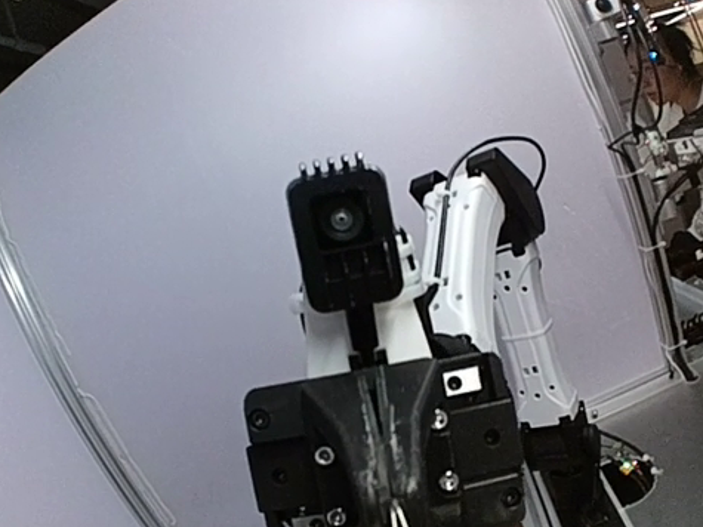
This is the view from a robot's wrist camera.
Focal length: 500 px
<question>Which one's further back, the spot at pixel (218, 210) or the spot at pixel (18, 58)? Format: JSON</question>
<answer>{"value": "spot at pixel (18, 58)"}</answer>
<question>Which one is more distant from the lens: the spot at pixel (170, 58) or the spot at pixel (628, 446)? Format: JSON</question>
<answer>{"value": "spot at pixel (170, 58)"}</answer>
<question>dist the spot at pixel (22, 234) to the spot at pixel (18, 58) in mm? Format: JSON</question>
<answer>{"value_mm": 2541}</answer>
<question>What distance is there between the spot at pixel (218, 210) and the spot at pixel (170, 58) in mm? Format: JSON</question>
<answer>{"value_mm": 259}</answer>
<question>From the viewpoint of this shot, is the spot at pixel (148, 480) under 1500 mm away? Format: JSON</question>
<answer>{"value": true}</answer>
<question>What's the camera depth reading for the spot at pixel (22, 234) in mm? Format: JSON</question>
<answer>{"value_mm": 793}</answer>
